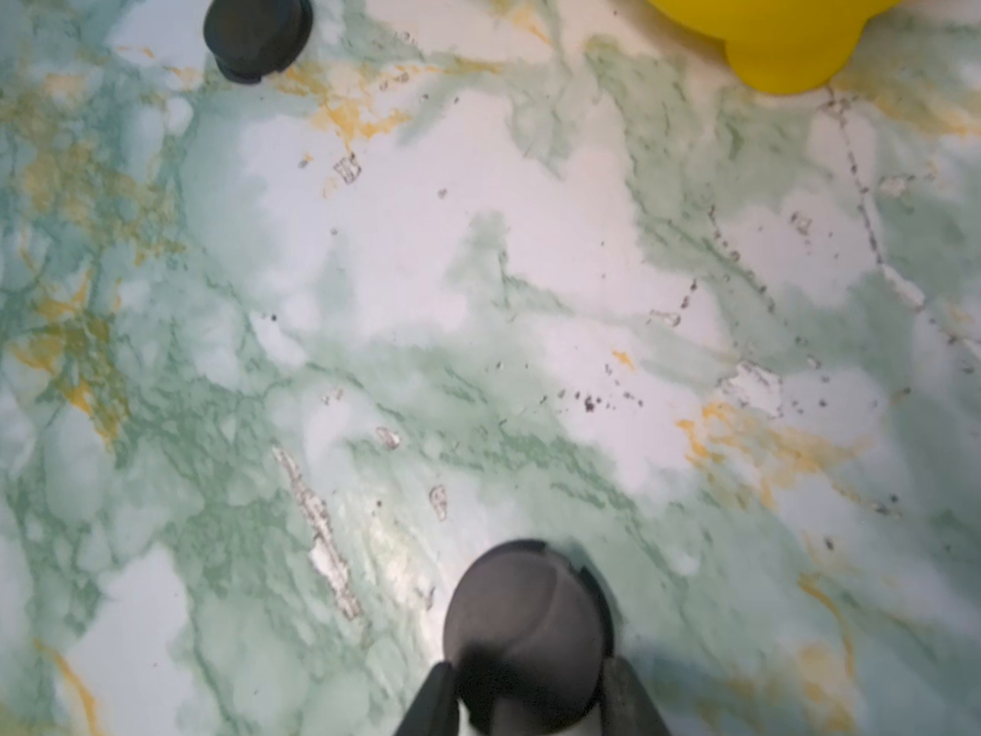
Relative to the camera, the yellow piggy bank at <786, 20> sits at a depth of 0.10m.
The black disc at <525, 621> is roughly 0.03m across.
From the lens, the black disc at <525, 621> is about 0.10m away.
